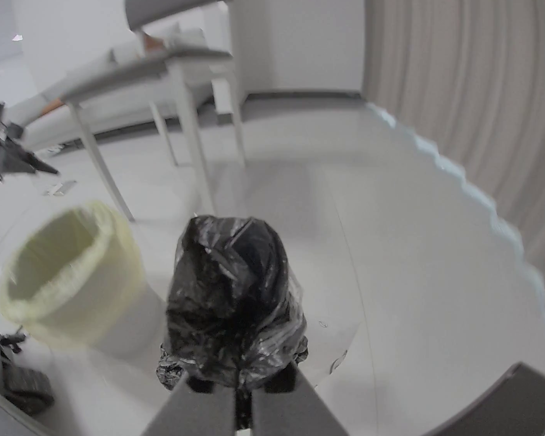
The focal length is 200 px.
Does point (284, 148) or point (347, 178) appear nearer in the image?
point (347, 178)

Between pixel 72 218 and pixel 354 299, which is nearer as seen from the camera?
pixel 72 218

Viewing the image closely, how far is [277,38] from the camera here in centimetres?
134.8

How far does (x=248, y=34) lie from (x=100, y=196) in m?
1.69

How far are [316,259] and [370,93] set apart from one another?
176.9 centimetres

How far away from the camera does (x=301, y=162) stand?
822 millimetres

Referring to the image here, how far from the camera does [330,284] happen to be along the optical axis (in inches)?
16.87

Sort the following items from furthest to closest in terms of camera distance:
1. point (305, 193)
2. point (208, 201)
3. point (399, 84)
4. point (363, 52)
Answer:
point (363, 52), point (399, 84), point (305, 193), point (208, 201)

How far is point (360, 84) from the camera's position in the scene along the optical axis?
5.355 feet

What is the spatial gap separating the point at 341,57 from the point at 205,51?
1.73 metres

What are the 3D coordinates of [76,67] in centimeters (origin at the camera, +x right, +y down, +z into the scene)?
(-189.8, -154.1, 108.7)

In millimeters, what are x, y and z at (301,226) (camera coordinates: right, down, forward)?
(80, 23, 559)

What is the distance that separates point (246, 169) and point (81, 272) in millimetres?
688

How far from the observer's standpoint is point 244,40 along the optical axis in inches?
52.45

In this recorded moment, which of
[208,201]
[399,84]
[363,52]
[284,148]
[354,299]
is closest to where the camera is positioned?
[354,299]

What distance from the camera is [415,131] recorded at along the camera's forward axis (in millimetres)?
1088

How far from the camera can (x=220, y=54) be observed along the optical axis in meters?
0.42

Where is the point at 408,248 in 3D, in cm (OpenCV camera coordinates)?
(36.8, 8.1, 49.2)

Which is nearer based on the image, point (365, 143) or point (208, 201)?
point (208, 201)

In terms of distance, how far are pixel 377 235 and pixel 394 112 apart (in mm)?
1219

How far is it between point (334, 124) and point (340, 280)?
1065mm

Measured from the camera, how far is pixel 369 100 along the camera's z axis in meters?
1.58

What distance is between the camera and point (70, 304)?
0.15 metres
